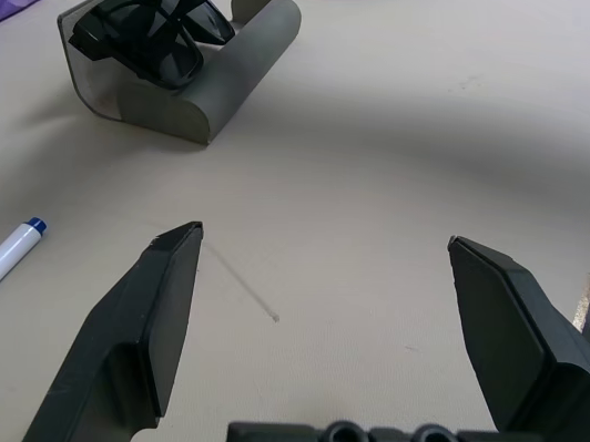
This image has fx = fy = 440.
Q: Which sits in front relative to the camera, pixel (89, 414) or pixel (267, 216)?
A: pixel (89, 414)
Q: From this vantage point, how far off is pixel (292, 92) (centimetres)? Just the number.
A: 28
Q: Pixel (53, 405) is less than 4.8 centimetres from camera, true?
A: no
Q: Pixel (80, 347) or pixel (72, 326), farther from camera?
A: pixel (72, 326)
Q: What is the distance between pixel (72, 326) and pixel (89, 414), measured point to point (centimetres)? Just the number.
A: 10
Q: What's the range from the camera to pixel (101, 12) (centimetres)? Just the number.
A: 22
